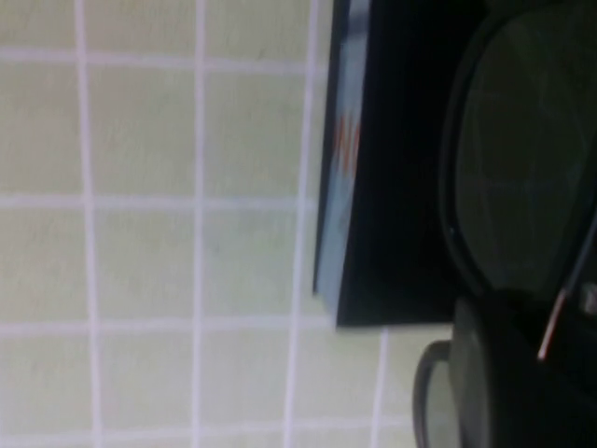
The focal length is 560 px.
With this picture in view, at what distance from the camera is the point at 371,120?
17.5cm

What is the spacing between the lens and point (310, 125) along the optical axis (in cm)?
21.0

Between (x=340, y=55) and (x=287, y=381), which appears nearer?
(x=340, y=55)

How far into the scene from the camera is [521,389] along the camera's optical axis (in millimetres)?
81

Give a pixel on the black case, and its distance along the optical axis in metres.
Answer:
(392, 215), 0.185 metres

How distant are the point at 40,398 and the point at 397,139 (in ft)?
0.55

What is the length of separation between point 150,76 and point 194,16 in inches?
0.98

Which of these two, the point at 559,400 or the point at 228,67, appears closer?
the point at 559,400

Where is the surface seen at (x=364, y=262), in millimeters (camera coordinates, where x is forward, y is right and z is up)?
(188, 22, -9)

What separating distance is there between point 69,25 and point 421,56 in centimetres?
11.4

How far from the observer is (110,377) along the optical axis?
0.23 metres

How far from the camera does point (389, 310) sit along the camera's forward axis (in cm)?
19.6

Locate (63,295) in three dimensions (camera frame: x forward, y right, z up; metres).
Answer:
(0.213, -0.087, -0.022)

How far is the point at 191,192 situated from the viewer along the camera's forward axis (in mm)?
210

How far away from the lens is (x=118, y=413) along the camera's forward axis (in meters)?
0.23

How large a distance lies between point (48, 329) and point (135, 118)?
0.09 meters

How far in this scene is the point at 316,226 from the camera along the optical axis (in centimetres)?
22.2

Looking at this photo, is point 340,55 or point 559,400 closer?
point 559,400
